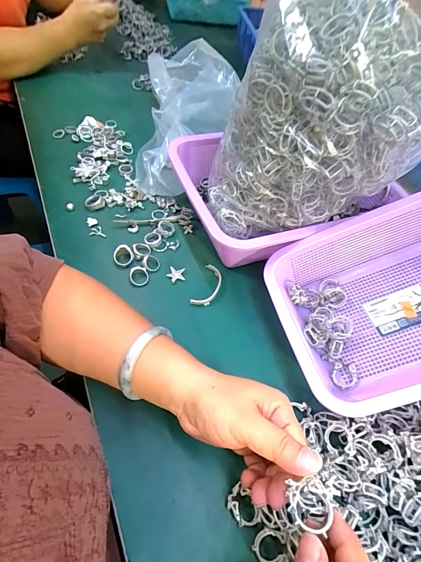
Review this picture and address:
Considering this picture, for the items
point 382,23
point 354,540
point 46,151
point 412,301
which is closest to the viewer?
point 354,540

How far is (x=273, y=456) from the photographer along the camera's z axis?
7.78 inches

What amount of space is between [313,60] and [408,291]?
26.8 cm

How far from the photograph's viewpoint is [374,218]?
0.352m

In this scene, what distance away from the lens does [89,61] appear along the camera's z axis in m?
0.681

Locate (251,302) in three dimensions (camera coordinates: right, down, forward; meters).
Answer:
(0.053, 0.028, 0.392)

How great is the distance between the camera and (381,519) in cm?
26.2

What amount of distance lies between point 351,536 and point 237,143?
358 mm

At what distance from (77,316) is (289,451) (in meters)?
0.203

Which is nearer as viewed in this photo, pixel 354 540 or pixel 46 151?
pixel 354 540

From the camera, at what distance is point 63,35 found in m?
0.637

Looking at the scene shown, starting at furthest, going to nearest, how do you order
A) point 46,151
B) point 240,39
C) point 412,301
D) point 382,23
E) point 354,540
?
point 240,39 → point 46,151 → point 412,301 → point 382,23 → point 354,540

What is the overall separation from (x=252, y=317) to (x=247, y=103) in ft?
0.757

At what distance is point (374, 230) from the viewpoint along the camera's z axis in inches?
14.34

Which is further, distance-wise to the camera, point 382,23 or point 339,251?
point 339,251

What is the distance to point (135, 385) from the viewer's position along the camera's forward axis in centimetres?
26.0

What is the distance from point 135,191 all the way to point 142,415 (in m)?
0.322

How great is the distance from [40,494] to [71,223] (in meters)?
0.333

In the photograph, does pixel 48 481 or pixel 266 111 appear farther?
pixel 266 111

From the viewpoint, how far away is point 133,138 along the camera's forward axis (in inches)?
21.70

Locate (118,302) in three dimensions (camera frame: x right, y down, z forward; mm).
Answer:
(-89, 21, 295)

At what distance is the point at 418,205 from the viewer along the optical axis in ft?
1.144

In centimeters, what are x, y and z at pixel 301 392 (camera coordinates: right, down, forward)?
(9.8, 12.0, 32.8)
